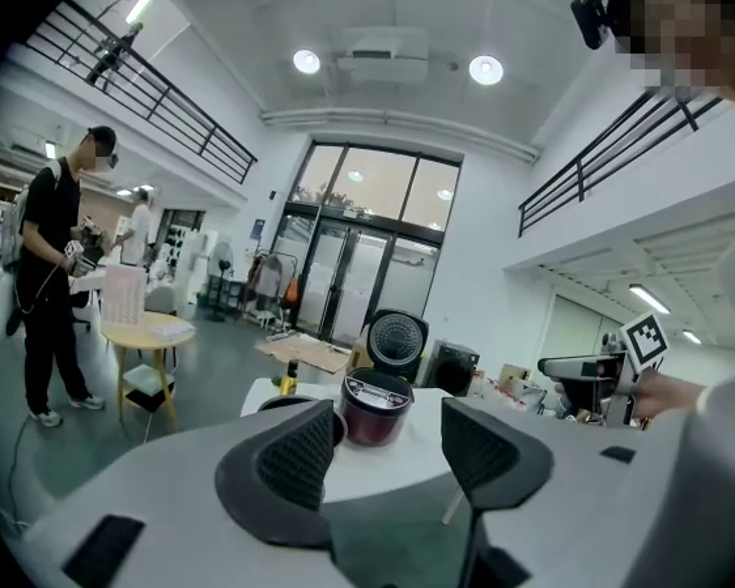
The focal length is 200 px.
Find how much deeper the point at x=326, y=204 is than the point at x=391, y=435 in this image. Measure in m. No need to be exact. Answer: About 3.5 metres.
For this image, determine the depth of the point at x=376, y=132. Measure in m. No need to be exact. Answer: About 3.6 metres.
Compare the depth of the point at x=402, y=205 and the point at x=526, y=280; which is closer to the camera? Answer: The point at x=526, y=280.
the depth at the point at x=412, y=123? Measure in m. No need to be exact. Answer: About 3.2 metres.
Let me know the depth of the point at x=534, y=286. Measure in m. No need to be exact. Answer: About 2.9 metres.
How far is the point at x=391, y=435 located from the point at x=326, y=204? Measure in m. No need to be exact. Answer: About 4.3 metres.
